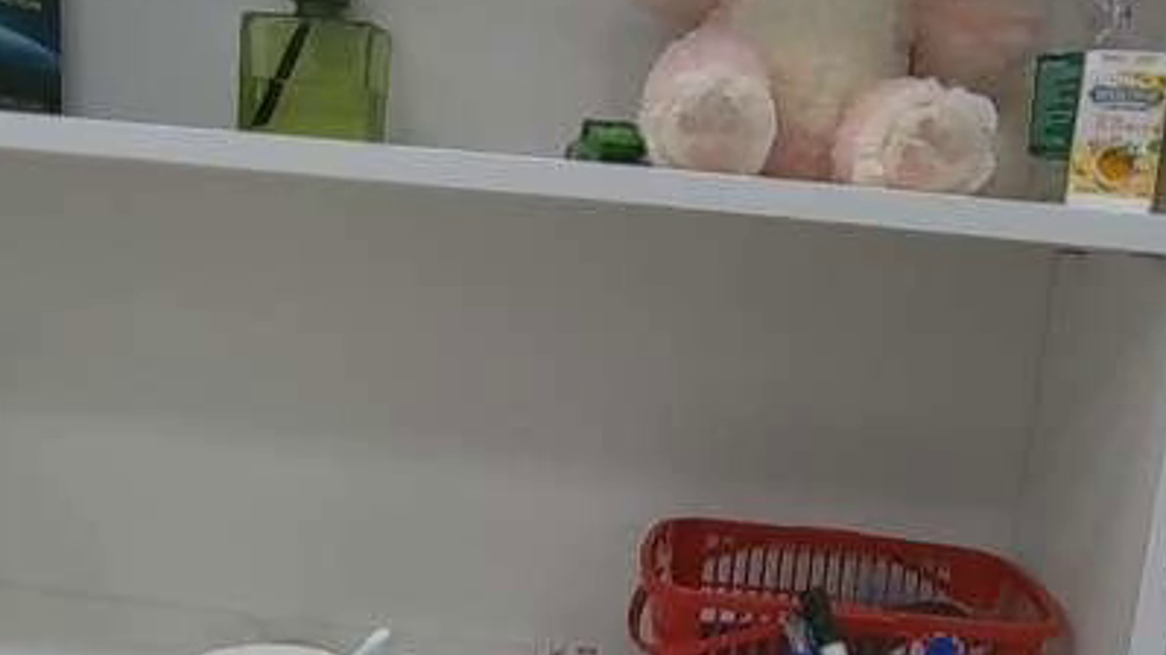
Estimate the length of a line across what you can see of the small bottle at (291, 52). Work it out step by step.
Physical size ≈ 9.4 cm
Opposite edges: (240, 50), (386, 58)
Size in pixels = √((386 − 240)² + (58 − 50)²) = 146 px
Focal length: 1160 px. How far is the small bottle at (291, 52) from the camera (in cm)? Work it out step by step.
Depth = focal length × physical size / size in pixels = 1160 × 9.4 / 146 = 74.7 cm
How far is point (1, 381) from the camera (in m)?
0.828
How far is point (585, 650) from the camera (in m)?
0.778
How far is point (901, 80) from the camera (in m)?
0.595
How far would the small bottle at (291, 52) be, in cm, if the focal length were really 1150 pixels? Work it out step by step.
Depth = focal length × physical size / size in pixels = 1150 × 9.4 / 146 = 74.0 cm
